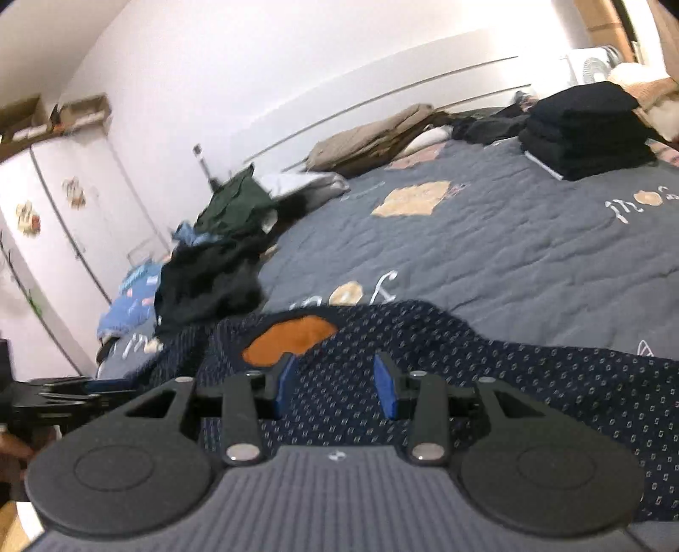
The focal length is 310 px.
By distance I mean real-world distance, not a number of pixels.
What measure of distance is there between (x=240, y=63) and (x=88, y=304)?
1822 millimetres

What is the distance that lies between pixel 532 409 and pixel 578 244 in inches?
14.58

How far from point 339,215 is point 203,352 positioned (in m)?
0.573

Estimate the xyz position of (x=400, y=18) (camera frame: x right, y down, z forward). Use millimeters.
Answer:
(333, -1359, 1161)

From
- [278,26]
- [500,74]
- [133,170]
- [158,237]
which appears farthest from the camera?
[158,237]

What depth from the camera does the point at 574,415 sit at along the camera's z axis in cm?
15.9

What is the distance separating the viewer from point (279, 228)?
1065 millimetres

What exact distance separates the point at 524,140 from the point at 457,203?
0.350 metres

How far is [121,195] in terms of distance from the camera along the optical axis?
2.033m

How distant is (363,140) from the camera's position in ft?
4.050

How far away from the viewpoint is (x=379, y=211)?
784 millimetres

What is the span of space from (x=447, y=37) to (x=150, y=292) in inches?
70.31

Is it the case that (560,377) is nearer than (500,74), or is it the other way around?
(560,377)

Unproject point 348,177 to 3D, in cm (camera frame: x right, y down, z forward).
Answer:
(5.5, -45.8, 129.2)

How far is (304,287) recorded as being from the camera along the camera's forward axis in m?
0.587

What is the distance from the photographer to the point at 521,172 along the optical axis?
1.933 feet

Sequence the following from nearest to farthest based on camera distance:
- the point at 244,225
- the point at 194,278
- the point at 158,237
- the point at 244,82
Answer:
1. the point at 194,278
2. the point at 244,225
3. the point at 244,82
4. the point at 158,237

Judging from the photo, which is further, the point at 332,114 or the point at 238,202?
the point at 332,114

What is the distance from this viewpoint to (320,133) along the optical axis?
156.3cm

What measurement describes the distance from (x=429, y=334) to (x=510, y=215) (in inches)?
11.88

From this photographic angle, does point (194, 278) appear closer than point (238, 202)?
Yes

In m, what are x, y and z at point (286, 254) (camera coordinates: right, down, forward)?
(-0.129, -0.081, 0.821)

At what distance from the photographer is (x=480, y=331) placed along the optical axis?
299mm
